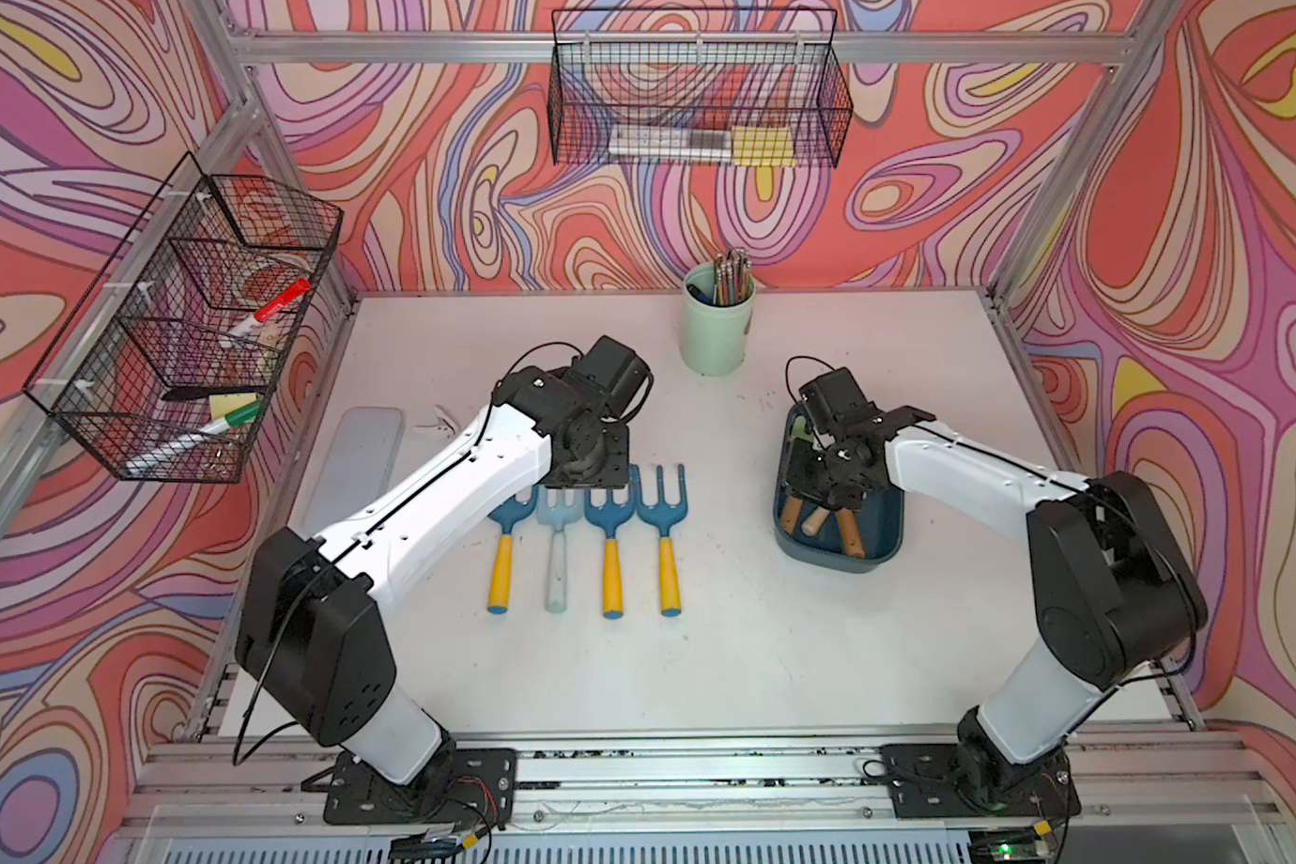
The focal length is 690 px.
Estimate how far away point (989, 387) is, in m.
1.10
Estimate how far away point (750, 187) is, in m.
1.12
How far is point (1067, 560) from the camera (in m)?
0.47
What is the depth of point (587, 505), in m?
0.97
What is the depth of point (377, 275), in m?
1.24
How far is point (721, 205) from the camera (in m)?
1.14
